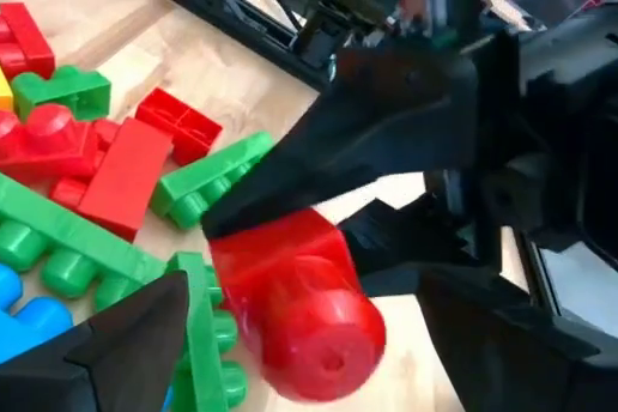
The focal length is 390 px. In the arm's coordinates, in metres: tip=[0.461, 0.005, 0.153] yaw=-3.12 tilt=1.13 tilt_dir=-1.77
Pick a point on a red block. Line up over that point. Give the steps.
Red block: pixel (311, 325)
Where the gripper would land: (300, 284)
Error right in the picture ≈ -0.005 m (measured parallel to the ground, though from here the point appears right of the landing spot)
Error up in the picture ≈ -0.019 m
Picture right, in the arm's axes = (cos(yaw), sin(yaw)) = (cos(-3.12), sin(-3.12)) = (-1.000, -0.022)
Picture up, in the arm's axes = (-sin(yaw), cos(yaw)) = (0.022, -1.000)
Move = error right · picture right + error up · picture up = -0.005 · (-1.000, -0.022) + (-0.019) · (0.022, -1.000) = (0.005, 0.019) m
Goal = tip + move = (0.461, 0.005) + (0.005, 0.019) = (0.466, 0.024) m
Distance to move = √(0.005² + 0.019²) = 0.01965 m
Lined up before the move (within 0.02 m)? 0.01965 < 0.02, so yes
